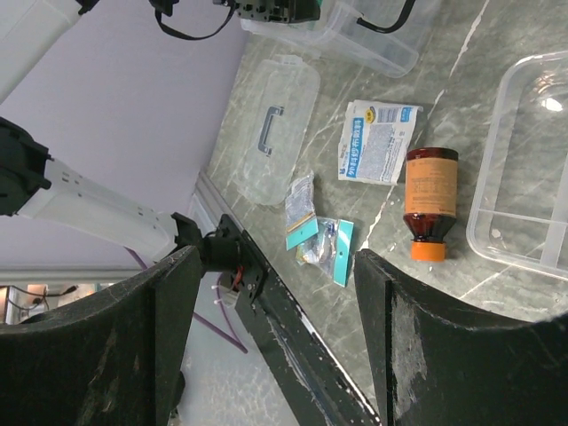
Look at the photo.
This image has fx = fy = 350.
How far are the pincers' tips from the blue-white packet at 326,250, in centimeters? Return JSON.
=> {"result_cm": 29.4}
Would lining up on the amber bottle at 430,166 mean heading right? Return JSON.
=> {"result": true}
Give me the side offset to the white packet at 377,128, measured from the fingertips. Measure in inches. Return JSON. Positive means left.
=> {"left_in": -3.8}
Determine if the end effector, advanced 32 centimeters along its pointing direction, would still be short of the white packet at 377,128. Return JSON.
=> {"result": false}
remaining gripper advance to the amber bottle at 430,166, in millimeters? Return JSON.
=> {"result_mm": 137}
